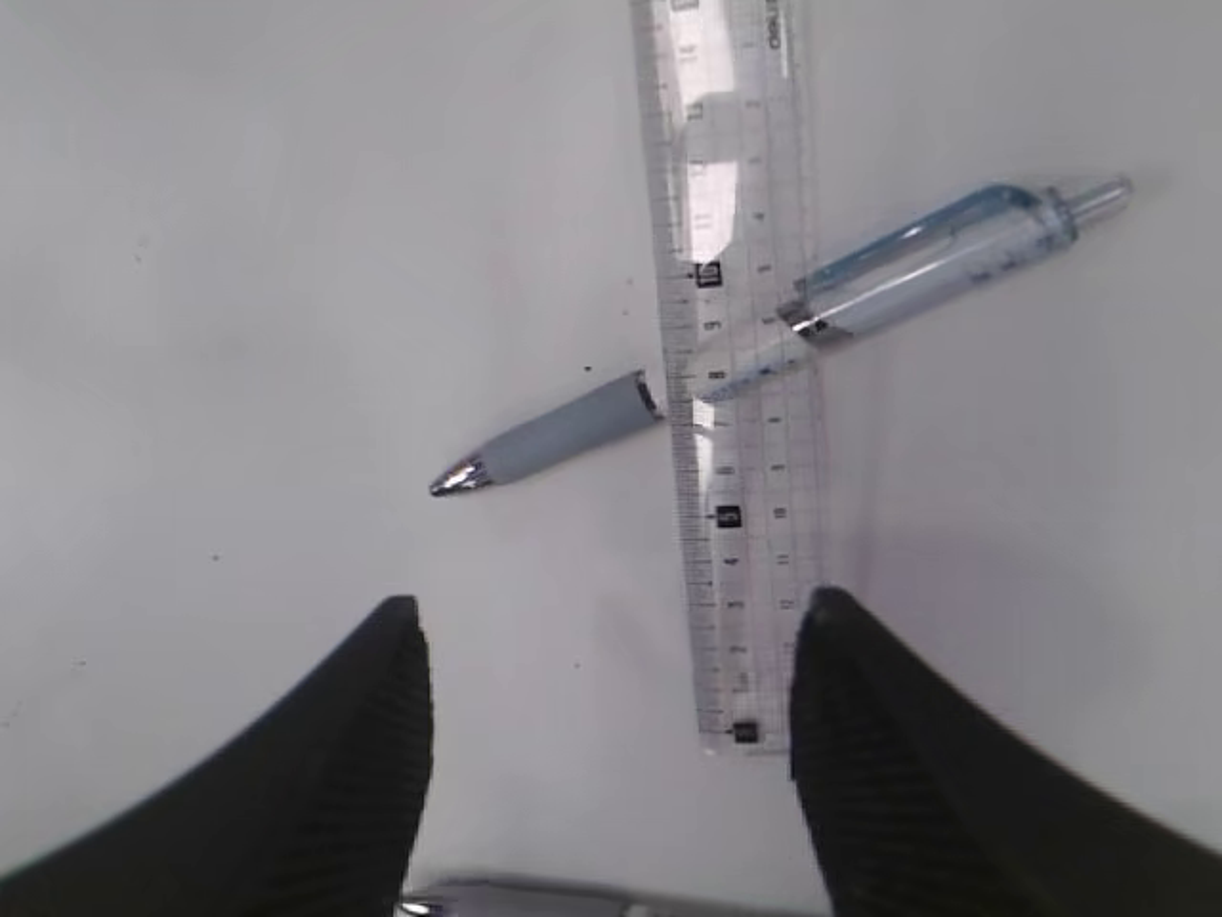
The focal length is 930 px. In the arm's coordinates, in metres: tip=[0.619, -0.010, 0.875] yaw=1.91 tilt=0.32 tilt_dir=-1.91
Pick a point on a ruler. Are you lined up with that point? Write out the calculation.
Ruler: at (718, 62)
Where the gripper would land: (694, 461)
Offset right in the picture ≈ 0.002 m
Offset up in the picture ≈ 0.080 m
Picture right, in the arm's axes = (cos(yaw), sin(yaw)) = (cos(1.91), sin(1.91)) = (-0.333, 0.943)
Picture up, in the arm's axes = (-sin(yaw), cos(yaw)) = (-0.943, -0.333)
Move = offset right × picture right + offset up × picture up = 0.002 × (-0.333, 0.943) + 0.080 × (-0.943, -0.333) = (-0.076, -0.025) m
Target = tip + move = (0.619, -0.010) + (-0.076, -0.025) = (0.543, -0.035) m
Length of the move = √((-0.076)² + (-0.025)²) = 0.080 m
Lined up (within 0.02 m)? 0.080 ≥ 0.02, so no
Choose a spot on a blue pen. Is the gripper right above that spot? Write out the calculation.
Blue pen: at (1003, 228)
Where the gripper would land: (694, 461)
Offset right in the picture ≈ 0.055 m
Offset up in the picture ≈ 0.048 m
Picture right, in the arm's axes = (cos(yaw), sin(yaw)) = (cos(1.91), sin(1.91)) = (-0.333, 0.943)
Picture up, in the arm's axes = (-sin(yaw), cos(yaw)) = (-0.943, -0.333)
Move = offset right × picture right + offset up × picture up = 0.055 × (-0.333, 0.943) + 0.048 × (-0.943, -0.333) = (-0.064, 0.036) m
Target = tip + move = (0.619, -0.010) + (-0.064, 0.036) = (0.555, 0.026) m
Length of the move = √((-0.064)² + 0.036²) = 0.073 m
Lined up (within 0.02 m)? 0.073 ≥ 0.02, so no
